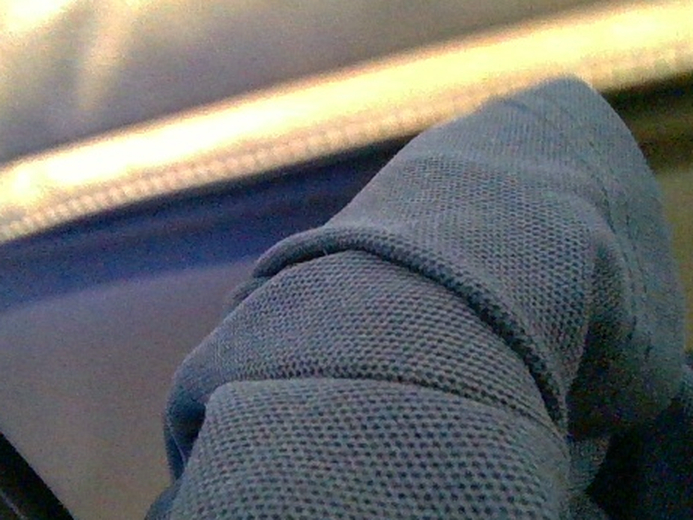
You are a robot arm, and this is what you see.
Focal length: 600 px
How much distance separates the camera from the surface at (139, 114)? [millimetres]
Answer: 181 mm
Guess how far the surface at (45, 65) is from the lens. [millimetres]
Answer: 186 mm
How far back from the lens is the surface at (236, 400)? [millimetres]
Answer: 63 mm
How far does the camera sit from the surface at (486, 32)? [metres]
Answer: 0.156 m
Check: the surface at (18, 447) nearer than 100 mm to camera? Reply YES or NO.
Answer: NO
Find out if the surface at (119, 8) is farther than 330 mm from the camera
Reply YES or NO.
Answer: NO
